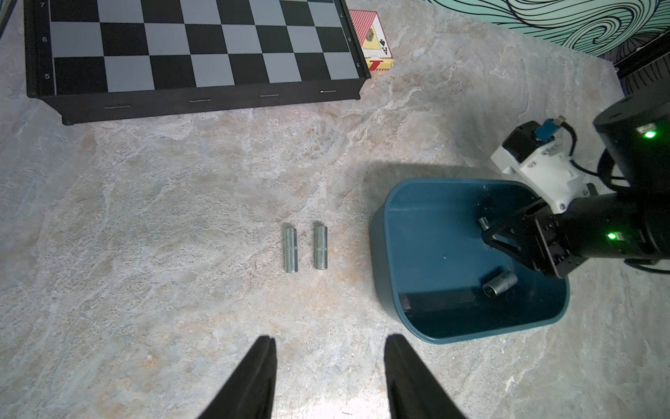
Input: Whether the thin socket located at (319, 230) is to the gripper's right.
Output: No
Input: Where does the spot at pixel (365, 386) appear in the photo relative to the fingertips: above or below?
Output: Below
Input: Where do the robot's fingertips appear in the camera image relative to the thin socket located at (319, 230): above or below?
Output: Below
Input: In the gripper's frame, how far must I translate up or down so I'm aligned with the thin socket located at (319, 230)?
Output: Down: 5.7 cm
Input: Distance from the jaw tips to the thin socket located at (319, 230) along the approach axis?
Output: 18.0 cm
